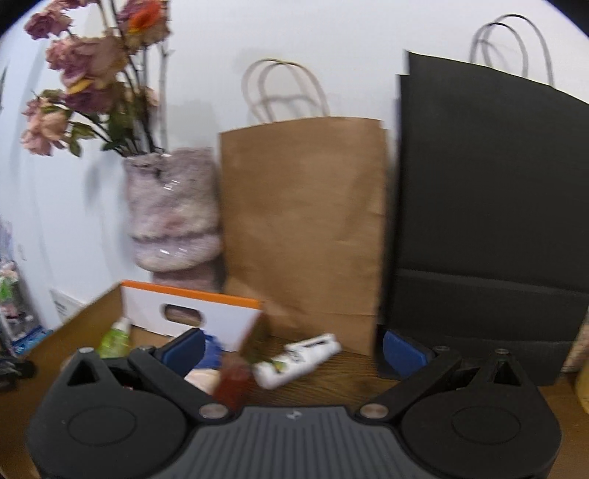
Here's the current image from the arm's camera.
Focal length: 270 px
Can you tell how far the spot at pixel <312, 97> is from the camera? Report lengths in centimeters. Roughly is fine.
~31 cm.
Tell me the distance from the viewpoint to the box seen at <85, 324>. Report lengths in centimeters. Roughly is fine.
~28 cm.
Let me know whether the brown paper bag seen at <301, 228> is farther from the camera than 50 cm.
Nope.
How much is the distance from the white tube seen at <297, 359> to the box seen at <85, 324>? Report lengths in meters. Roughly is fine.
~0.28 m.
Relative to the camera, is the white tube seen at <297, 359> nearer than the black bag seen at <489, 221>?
Nope.
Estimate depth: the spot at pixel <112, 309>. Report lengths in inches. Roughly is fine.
~13 in.
